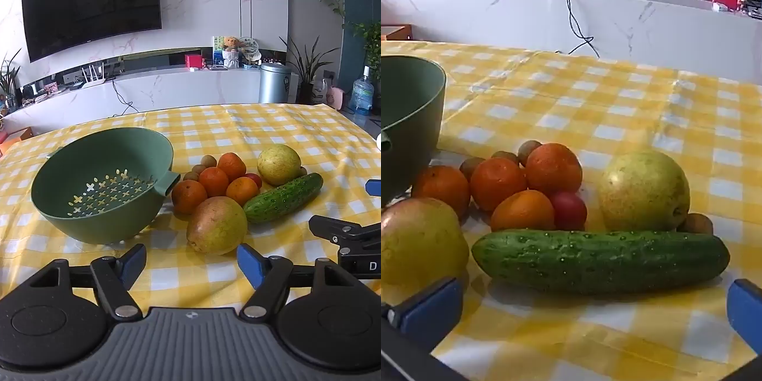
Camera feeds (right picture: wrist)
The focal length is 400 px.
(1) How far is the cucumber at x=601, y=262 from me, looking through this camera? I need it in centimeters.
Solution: 24.1
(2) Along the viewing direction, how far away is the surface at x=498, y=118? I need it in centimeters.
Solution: 45.2
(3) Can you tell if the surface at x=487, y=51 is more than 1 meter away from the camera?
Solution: No
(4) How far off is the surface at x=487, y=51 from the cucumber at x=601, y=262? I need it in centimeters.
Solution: 51.0
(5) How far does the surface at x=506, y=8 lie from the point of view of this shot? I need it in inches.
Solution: 70.6
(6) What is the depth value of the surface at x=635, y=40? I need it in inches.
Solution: 67.4
